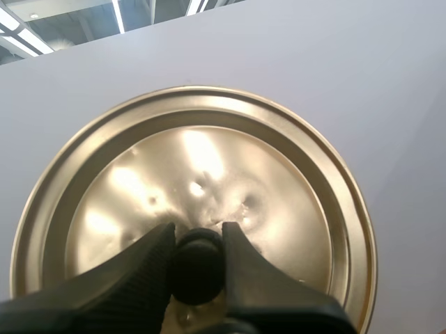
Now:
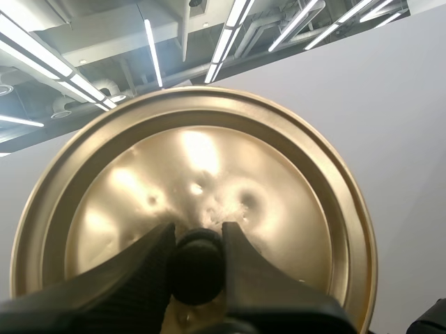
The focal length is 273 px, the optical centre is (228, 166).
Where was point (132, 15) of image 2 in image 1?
out of view
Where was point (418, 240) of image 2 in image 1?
[392, 210]
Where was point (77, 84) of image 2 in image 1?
[27, 41]
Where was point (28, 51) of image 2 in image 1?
out of view
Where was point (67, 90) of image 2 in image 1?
[15, 48]
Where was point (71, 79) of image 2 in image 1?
[19, 34]
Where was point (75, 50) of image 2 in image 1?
[22, 0]
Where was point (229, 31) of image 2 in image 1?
out of view
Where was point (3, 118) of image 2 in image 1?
out of view
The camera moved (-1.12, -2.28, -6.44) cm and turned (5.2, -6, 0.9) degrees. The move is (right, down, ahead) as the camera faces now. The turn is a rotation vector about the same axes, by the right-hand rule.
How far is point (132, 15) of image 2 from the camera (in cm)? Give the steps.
In image 1: out of view, so can't triangulate
Depth by eye ≈ 243.4 cm
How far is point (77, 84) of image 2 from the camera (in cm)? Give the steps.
In image 1: (27, 41)
Lens distortion: small
Corrected for the turn = (27, 41) rotated by (-5.2, 6, -0.9) degrees = (72, 79)
Shift in x = 72 − 77 = -5 px, too small to triangulate
Depth by eye ≈ 253.5 cm
